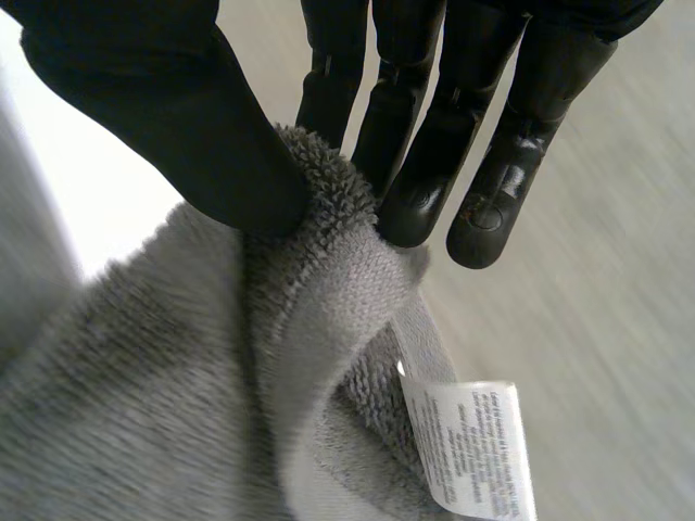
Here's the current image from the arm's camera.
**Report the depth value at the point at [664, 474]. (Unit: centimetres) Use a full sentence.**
The estimated depth of the point at [664, 474] from the camera is 53 cm.

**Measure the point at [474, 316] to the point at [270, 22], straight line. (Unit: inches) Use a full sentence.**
The segment joining the point at [474, 316] and the point at [270, 22] has a length of 24 in.

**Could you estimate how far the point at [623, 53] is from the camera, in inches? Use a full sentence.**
The distance between the lens and the point at [623, 53] is 22 in.

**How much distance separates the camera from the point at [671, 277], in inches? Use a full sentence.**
Seen from the camera, the point at [671, 277] lies at a depth of 21 in.

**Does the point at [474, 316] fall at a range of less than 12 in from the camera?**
No

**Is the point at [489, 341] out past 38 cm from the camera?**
Yes

